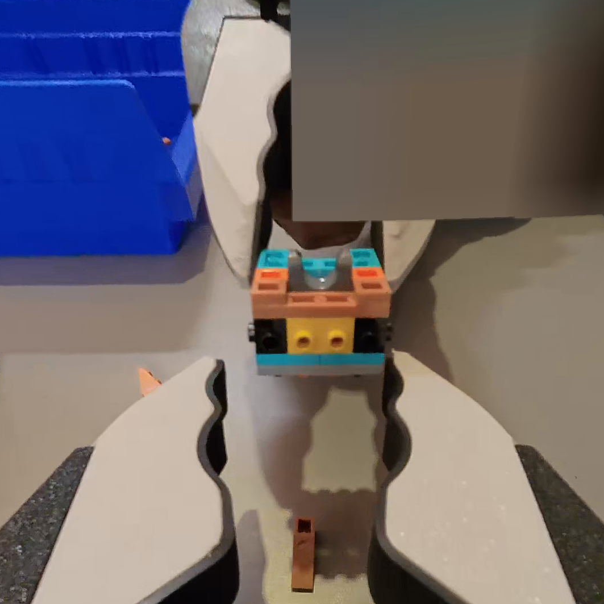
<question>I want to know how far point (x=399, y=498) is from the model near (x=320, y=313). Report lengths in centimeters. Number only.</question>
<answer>4.7</answer>
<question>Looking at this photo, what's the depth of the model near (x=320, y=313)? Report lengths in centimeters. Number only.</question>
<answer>10.8</answer>
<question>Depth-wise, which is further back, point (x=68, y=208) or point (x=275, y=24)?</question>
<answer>point (x=68, y=208)</answer>
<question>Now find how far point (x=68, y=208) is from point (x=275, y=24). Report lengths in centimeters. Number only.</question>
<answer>18.3</answer>
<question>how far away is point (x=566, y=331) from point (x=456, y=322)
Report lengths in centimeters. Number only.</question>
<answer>5.9</answer>
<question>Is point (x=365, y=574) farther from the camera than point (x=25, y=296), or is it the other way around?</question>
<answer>point (x=25, y=296)</answer>
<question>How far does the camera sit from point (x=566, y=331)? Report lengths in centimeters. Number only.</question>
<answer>25.4</answer>
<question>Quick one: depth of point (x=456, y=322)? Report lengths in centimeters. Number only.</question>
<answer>26.2</answer>
